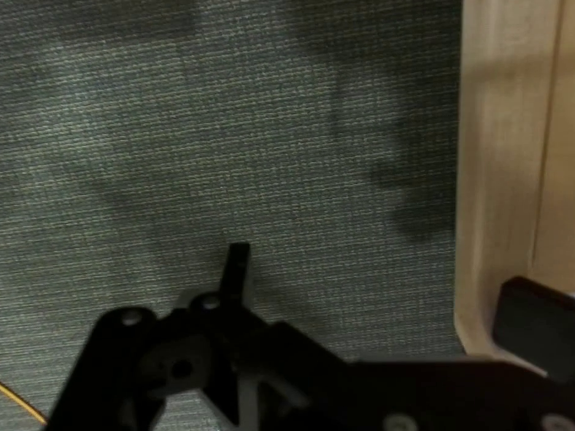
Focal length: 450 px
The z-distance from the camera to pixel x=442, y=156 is 0.85m.
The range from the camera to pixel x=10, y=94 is 0.82m.
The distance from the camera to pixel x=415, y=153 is 0.85m.
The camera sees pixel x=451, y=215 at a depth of 0.90m.
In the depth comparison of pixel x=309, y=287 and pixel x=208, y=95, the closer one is pixel x=208, y=95.
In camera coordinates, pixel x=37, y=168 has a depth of 0.87m.
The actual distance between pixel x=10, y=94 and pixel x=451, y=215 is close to 0.86m.
